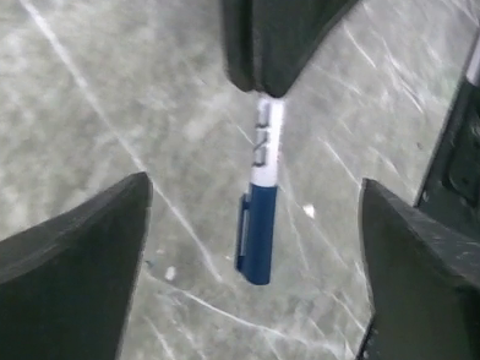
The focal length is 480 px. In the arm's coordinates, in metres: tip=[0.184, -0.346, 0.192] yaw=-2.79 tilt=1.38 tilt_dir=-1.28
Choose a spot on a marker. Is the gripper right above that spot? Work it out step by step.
Marker: pixel (257, 205)
Spot straight below the gripper: (176, 284)
Offset right in the image ≈ 0.009 m
Offset up in the image ≈ 0.004 m
Image right, in the arm's axes = (cos(yaw), sin(yaw)) = (cos(-2.79), sin(-2.79)) = (-0.939, -0.344)
Image up, in the arm's axes = (-sin(yaw), cos(yaw)) = (0.344, -0.939)
Move = offset right * image right + offset up * image up = 0.009 * (-0.939, -0.344) + 0.004 * (0.344, -0.939) = (-0.007, -0.007) m
New position = tip + move = (0.184, -0.346) + (-0.007, -0.007) = (0.177, -0.353) m
Length of the move = sqrt((-0.007)^2 + (-0.007)^2) = 0.010 m
Lined up (within 0.02 m)? 0.010 < 0.02, so yes
